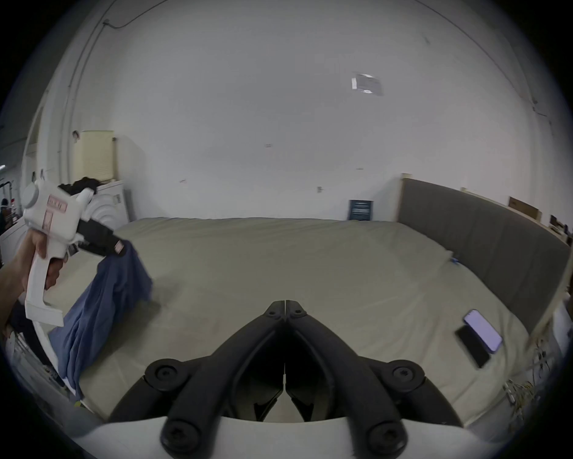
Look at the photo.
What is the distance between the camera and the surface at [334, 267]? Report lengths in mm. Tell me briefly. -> Estimated at 572 mm.
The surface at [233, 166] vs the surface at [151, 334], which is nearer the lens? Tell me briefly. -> Going with the surface at [151, 334].
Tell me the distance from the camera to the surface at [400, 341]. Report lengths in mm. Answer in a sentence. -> It's 283 mm away.
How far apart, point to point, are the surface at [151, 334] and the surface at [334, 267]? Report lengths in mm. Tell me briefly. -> Best guess: 578 mm.
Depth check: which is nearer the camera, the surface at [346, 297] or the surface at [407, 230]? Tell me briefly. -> The surface at [346, 297], by the look of it.
